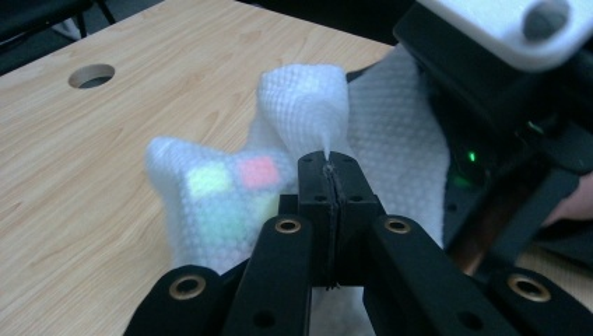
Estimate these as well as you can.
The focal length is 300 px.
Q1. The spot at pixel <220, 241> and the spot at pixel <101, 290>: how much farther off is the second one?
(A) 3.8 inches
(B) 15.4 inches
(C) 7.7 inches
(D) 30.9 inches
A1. (A) 3.8 inches

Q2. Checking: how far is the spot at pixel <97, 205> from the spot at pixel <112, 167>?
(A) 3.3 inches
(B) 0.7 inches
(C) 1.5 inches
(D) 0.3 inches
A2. (C) 1.5 inches

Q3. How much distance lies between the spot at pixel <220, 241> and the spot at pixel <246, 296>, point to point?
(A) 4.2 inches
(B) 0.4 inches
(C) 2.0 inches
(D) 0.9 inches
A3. (C) 2.0 inches

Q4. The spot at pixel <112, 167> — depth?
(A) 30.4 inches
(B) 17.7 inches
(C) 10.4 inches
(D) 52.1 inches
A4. (C) 10.4 inches

